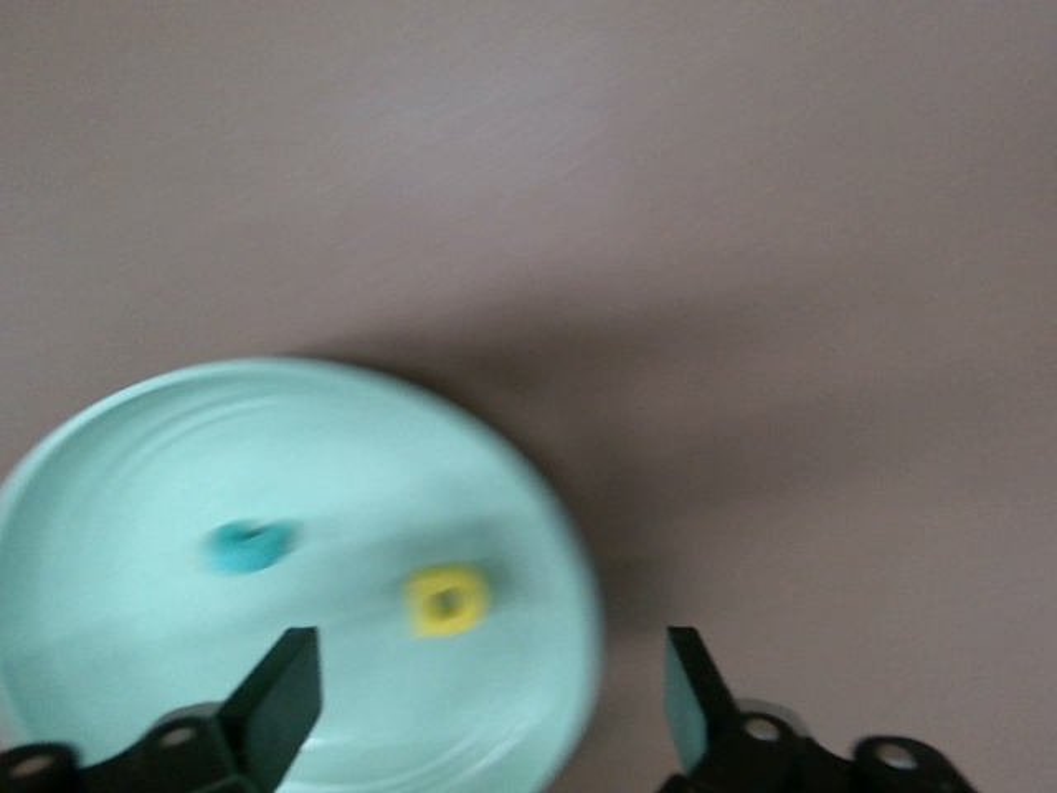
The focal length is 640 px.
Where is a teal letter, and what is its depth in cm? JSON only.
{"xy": [250, 547], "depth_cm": 21.8}
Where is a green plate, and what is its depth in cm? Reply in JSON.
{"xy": [134, 479], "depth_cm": 21.2}
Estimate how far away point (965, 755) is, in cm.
26.4
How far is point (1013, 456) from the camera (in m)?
0.23
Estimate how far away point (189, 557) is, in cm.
22.2
